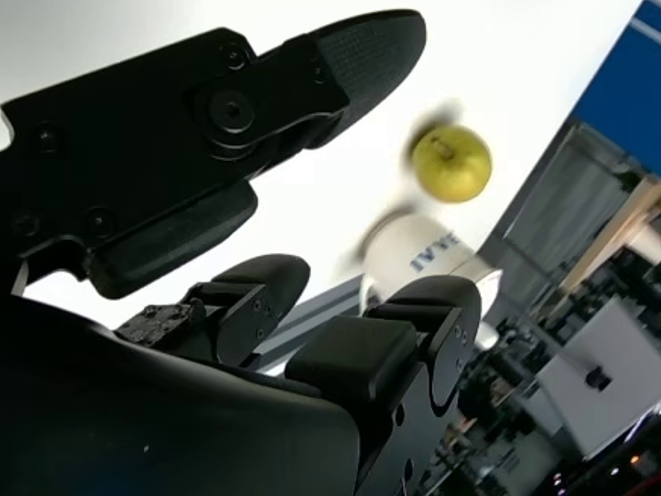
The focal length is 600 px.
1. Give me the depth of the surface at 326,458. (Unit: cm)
8.3
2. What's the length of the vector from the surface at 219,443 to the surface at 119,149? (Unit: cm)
3.9
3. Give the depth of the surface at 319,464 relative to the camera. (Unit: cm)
8.2
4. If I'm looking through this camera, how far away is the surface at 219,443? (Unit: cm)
6.8
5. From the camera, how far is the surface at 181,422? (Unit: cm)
6.5
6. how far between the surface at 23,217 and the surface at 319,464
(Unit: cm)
4.9
